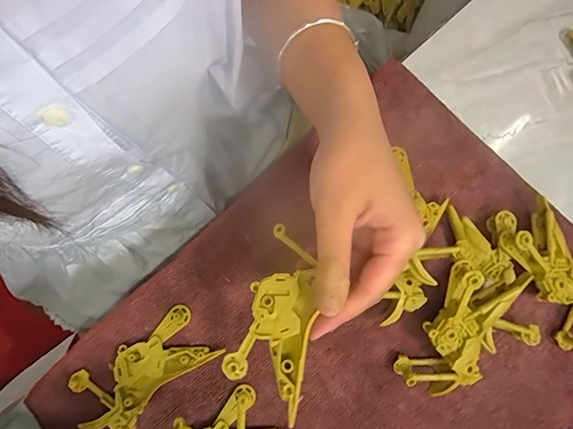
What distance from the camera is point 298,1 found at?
0.848 feet

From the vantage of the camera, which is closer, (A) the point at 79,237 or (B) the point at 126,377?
(B) the point at 126,377

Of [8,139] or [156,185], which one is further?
[156,185]

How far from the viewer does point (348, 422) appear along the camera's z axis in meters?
0.276

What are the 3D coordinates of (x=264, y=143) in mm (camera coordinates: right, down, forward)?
(-25, -82, 439)

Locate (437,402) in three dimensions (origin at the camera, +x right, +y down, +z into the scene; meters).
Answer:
(0.109, 0.137, 0.278)

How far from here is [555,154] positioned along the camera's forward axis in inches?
12.61

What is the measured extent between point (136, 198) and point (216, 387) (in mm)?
160

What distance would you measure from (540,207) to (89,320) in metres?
0.451

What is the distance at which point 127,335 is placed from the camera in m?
0.284

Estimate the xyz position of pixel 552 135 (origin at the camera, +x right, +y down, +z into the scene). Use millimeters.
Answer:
(223, -66, 323)

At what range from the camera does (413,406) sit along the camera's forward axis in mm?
279

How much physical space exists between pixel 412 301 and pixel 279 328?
4.40 inches

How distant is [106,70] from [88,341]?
202mm

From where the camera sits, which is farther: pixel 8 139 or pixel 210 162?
pixel 210 162

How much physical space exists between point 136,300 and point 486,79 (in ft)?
1.124

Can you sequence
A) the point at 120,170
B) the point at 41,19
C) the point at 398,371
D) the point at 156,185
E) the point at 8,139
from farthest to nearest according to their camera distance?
the point at 156,185 > the point at 398,371 > the point at 120,170 > the point at 8,139 > the point at 41,19

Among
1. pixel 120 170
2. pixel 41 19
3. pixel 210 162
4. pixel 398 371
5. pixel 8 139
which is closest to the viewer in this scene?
pixel 41 19

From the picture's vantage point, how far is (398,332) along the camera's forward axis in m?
0.286

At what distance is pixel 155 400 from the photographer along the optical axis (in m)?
0.272

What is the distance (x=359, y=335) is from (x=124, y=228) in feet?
0.724

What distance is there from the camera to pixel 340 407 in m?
0.278

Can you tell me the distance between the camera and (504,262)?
0.930ft
